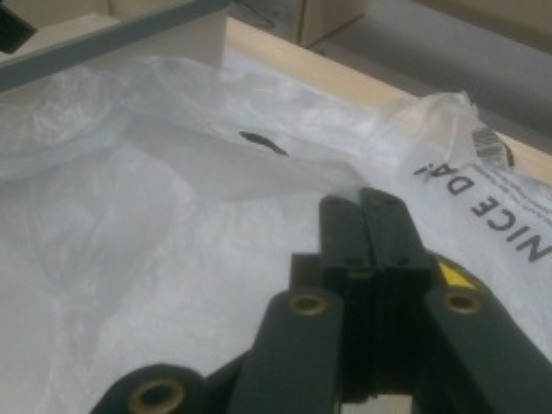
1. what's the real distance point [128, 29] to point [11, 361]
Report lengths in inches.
Approximately 8.2 inches
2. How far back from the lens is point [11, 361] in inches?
Approximately 9.5 inches
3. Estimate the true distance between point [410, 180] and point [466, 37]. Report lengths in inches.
Approximately 90.2 inches
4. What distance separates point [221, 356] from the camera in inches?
Approximately 9.8 inches
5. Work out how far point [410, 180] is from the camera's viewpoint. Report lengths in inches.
Approximately 12.5 inches
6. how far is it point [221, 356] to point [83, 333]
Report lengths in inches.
Approximately 2.9 inches
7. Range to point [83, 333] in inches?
Approximately 10.0 inches
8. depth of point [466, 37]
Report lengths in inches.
Approximately 89.2 inches
